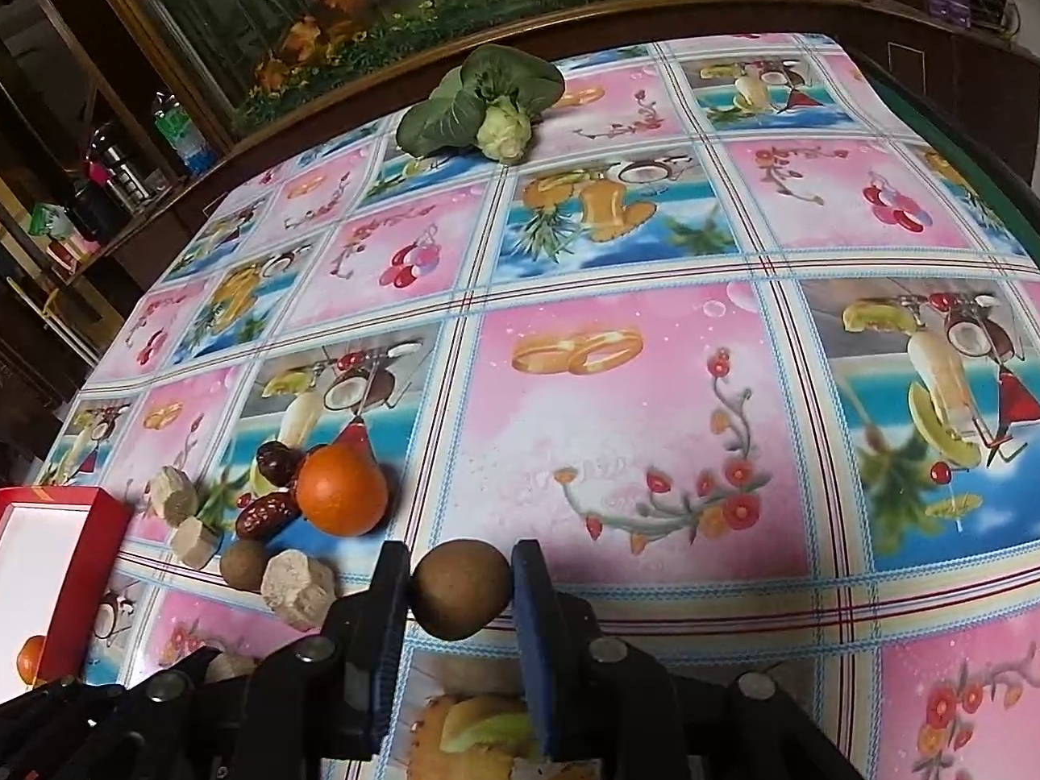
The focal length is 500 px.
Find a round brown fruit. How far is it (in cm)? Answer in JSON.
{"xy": [463, 576], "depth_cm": 11.3}
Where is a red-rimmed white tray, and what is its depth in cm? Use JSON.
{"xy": [43, 550], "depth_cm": 27.8}
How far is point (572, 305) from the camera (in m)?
0.209
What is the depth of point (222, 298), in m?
0.390
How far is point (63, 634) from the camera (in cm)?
19.5
